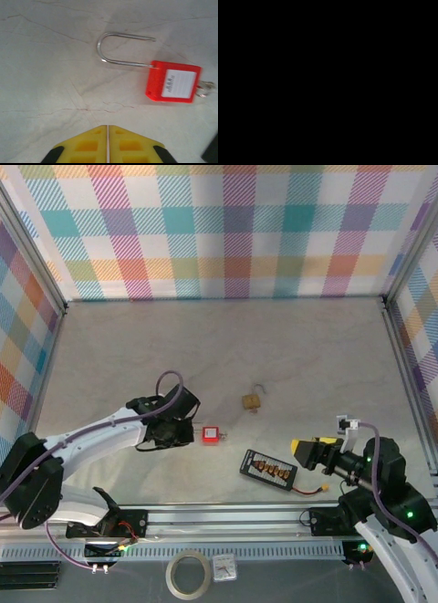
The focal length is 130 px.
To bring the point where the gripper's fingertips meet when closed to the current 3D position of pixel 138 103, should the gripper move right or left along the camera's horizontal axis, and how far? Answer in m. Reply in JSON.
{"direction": "right", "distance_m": 0.035}

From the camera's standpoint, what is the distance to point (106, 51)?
0.129 meters

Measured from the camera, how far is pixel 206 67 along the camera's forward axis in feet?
0.504

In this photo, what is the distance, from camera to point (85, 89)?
0.134 meters

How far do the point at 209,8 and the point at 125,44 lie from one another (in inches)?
3.82

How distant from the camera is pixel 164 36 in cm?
13.6

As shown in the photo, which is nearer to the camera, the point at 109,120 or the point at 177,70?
the point at 177,70

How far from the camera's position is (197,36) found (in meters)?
0.142

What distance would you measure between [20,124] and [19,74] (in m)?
0.051

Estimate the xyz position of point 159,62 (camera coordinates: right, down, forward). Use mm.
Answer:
(50, -19, 126)

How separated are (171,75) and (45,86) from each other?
0.393ft

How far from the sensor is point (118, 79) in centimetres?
13.8

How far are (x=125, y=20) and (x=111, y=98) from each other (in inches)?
3.08

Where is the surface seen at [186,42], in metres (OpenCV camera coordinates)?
(0.085, -0.042, 0.142)

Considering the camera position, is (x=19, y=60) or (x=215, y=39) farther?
(x=215, y=39)

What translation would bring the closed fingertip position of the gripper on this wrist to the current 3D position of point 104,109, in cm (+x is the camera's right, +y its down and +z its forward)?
(-0.4, -0.6, 5.0)

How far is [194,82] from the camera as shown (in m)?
0.130

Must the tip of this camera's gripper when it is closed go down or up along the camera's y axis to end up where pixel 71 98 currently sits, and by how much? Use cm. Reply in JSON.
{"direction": "up", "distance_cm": 1.9}

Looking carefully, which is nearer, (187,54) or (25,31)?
(25,31)

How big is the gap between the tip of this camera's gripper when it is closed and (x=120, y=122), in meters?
0.061

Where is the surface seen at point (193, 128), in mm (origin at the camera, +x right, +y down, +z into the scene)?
(113, 60, 172)

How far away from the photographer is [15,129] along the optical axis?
132 mm

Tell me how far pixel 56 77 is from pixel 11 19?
0.193ft

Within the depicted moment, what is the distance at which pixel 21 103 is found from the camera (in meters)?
0.127

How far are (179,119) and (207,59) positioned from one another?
78 mm
